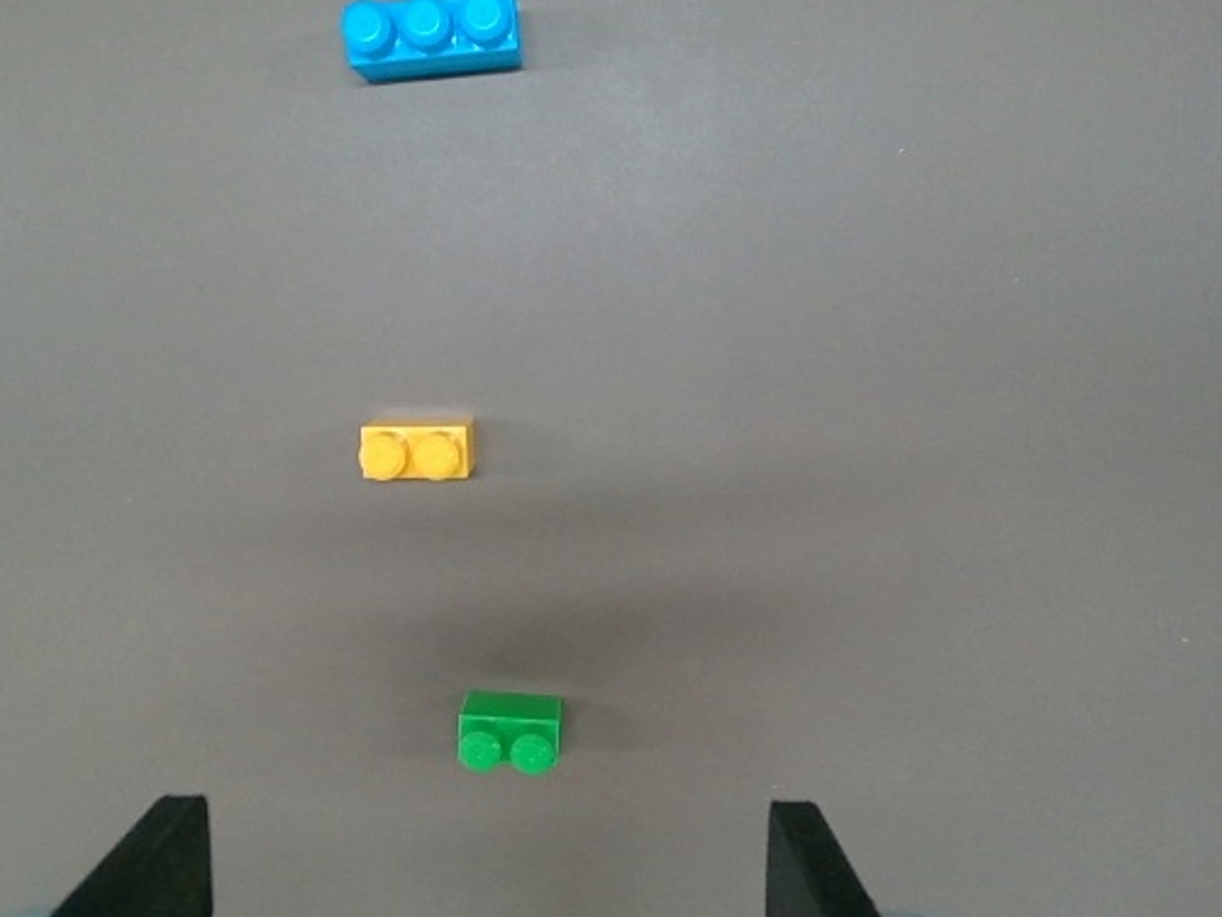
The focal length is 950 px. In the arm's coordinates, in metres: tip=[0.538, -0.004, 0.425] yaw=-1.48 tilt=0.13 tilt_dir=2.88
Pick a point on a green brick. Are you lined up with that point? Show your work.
Green brick: at (506, 725)
Where the gripper would land: (569, 415)
Offset right in the picture ~ -0.041 m
Offset up in the picture ~ -0.186 m
Picture right, in the arm's axes = (cos(yaw), sin(yaw)) = (cos(-1.48), sin(-1.48)) = (0.091, -0.996)
Picture up, in the arm's axes = (-sin(yaw), cos(yaw)) = (0.996, 0.091)
Move = offset right * picture right + offset up * picture up = -0.041 * (0.091, -0.996) + (-0.186) * (0.996, 0.091) = (-0.189, 0.024) m
Goal = tip + move = (0.538, -0.004) + (-0.189, 0.024) = (0.349, 0.020) m
Distance to move = sqrt((-0.189)**2 + 0.024**2) = 0.191 m
Lined up (within 0.02 m)? 0.191 >= 0.02, so no
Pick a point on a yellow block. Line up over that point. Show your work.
Yellow block: at (435, 449)
Where the gripper would land: (569, 415)
Offset right in the picture ~ -0.076 m
Offset up in the picture ~ -0.012 m
Picture right, in the arm's axes = (cos(yaw), sin(yaw)) = (cos(-1.48), sin(-1.48)) = (0.091, -0.996)
Picture up, in the arm's axes = (-sin(yaw), cos(yaw)) = (0.996, 0.091)
Move = offset right * picture right + offset up * picture up = -0.076 * (0.091, -0.996) + (-0.012) * (0.996, 0.091) = (-0.019, 0.075) m
Goal = tip + move = (0.538, -0.004) + (-0.019, 0.075) = (0.519, 0.071) m
Distance to move = sqrt((-0.019)**2 + 0.075**2) = 0.077 m
Lined up before the move (within 0.02 m)? 0.077 >= 0.02, so no
